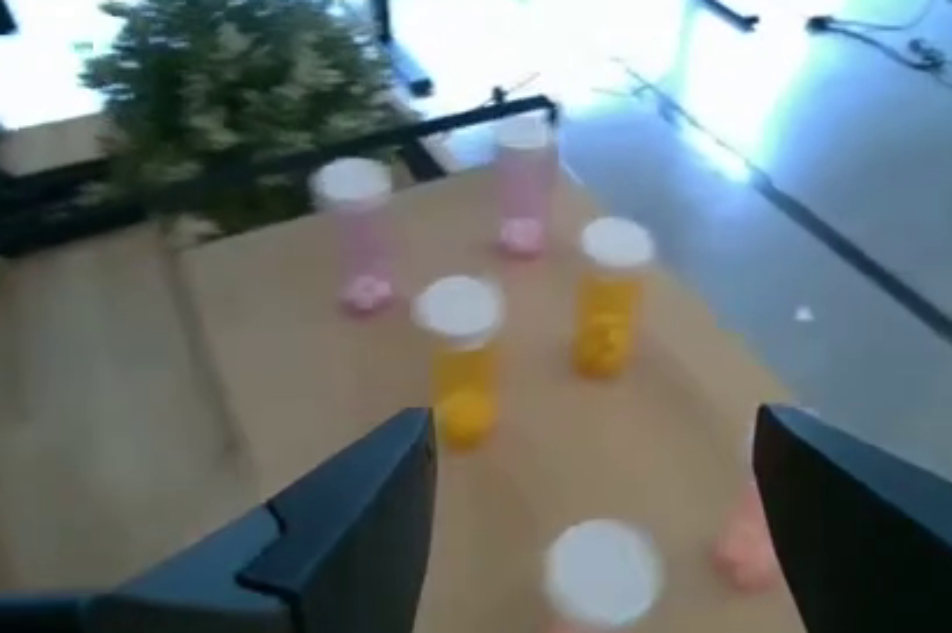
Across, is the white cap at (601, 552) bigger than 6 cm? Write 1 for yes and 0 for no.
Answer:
0
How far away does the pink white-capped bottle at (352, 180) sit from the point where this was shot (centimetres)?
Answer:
28.6 cm
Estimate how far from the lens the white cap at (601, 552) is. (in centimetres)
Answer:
17.9 cm
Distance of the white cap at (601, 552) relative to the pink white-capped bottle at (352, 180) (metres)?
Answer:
0.173 m
